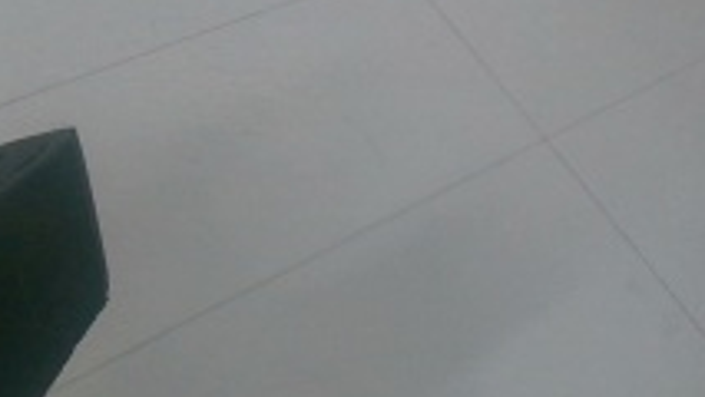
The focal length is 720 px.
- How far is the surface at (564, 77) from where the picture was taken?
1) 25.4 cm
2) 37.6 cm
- 1
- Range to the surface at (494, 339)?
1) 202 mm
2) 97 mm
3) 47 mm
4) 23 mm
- 1
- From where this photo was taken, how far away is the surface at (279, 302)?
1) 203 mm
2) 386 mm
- 1
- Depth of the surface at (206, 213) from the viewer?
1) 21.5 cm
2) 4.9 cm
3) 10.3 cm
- 1
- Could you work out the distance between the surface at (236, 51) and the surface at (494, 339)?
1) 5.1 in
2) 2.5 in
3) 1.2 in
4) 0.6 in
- 1
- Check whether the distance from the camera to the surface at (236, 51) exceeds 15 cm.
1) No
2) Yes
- 2
